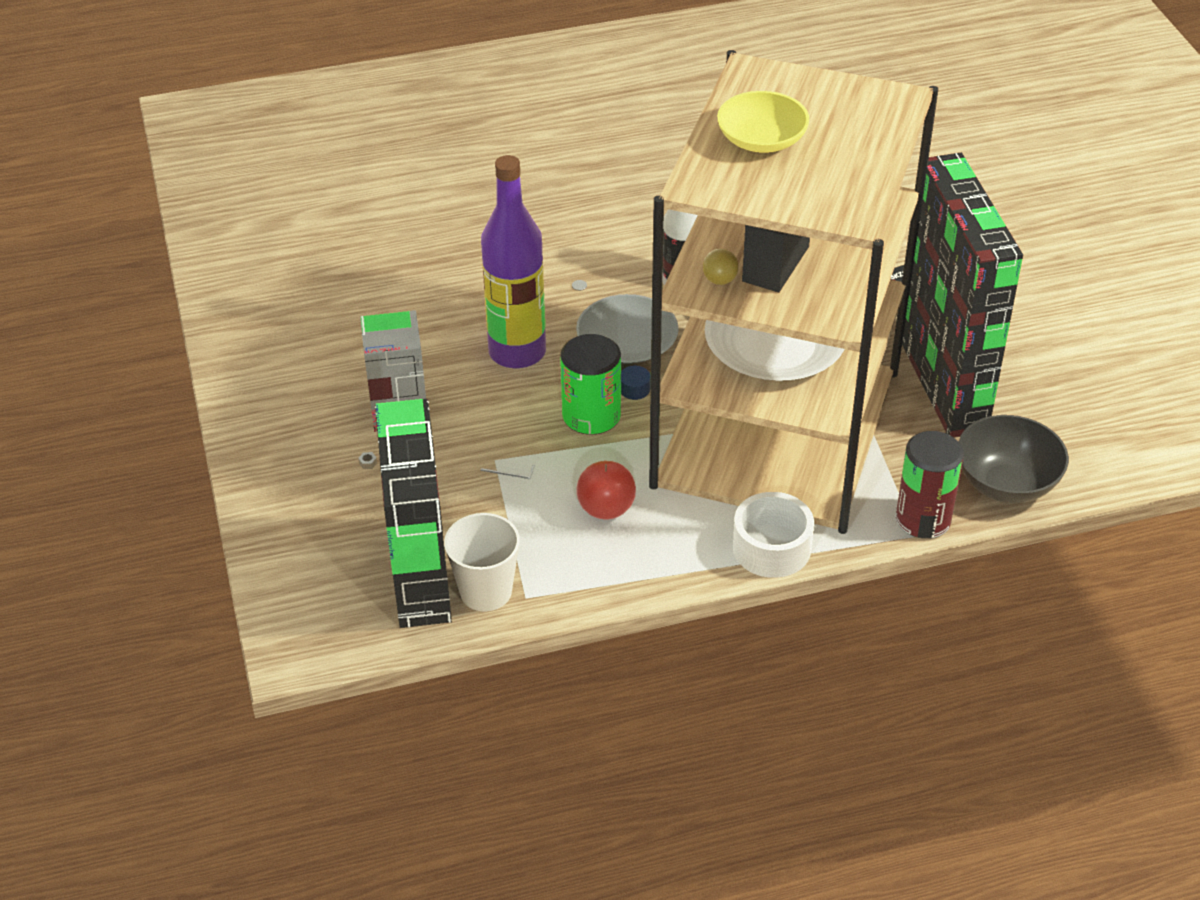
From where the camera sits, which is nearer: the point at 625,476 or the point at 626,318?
the point at 625,476

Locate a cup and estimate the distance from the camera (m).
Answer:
[483,559], 2.192 m

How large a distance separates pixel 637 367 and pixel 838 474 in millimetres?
302

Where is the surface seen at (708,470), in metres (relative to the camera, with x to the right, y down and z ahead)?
(0.132, 0.025, 2.305)

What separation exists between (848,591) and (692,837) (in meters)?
0.594

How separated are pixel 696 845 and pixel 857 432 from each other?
112.2cm

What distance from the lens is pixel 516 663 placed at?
10.790 ft

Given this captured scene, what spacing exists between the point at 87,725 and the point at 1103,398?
1.786 m

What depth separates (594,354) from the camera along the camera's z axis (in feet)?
7.572

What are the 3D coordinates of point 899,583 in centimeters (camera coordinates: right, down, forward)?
(53.9, 24.0, 341.0)

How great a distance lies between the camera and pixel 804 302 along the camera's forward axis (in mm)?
2088

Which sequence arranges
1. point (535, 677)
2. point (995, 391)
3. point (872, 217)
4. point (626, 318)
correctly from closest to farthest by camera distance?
point (872, 217), point (995, 391), point (626, 318), point (535, 677)

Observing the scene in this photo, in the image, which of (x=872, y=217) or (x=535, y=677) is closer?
(x=872, y=217)

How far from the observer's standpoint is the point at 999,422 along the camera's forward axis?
231.6cm

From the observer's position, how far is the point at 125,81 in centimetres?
453.2

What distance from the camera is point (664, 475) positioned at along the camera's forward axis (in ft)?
7.544

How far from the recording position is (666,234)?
2500mm

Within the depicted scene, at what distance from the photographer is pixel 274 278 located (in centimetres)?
258.3

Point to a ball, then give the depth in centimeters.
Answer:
[720,266], 208.1 centimeters
